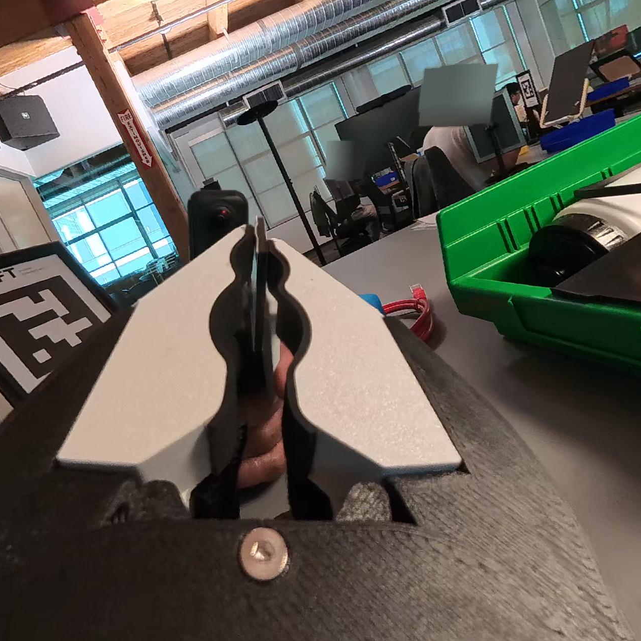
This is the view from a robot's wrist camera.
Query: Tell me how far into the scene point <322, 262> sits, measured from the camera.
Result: Roughly 390.1 centimetres from the viewpoint.
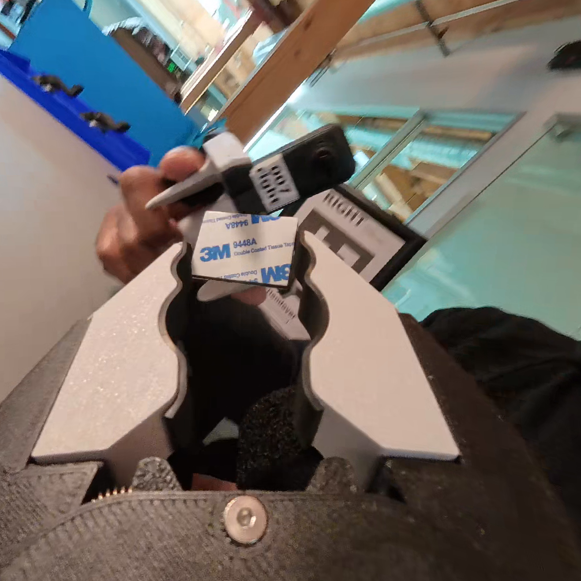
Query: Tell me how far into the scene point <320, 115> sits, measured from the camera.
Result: Roughly 496.2 centimetres from the viewpoint.
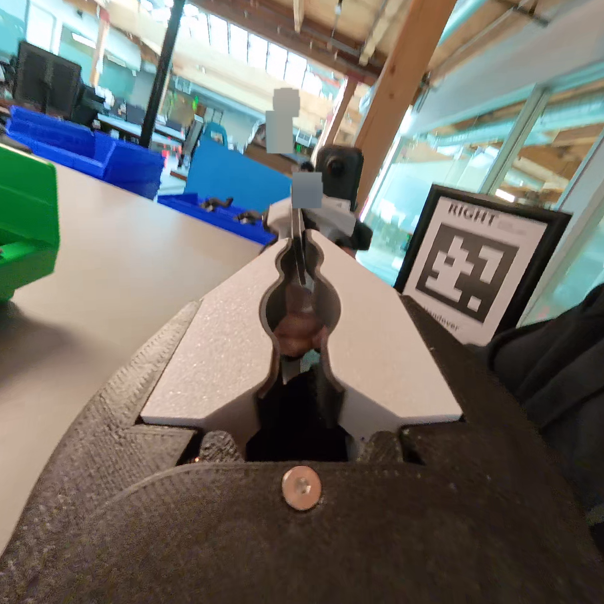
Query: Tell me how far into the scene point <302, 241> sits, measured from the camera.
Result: Roughly 13.6 centimetres from the viewpoint.
